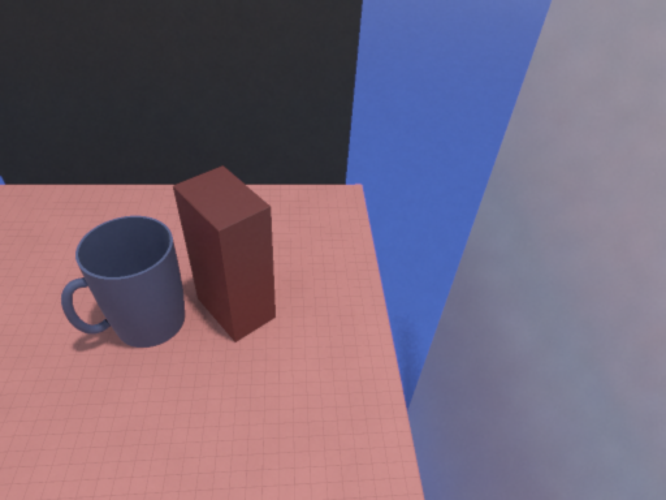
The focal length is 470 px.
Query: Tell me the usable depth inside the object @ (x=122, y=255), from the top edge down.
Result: 12 cm
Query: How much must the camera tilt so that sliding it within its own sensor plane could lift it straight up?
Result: 44°
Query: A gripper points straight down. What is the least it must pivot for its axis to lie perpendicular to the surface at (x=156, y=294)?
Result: 88°
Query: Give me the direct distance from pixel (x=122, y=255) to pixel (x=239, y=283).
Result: 15 cm
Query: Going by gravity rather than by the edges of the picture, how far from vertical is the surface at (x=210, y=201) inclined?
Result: 90°
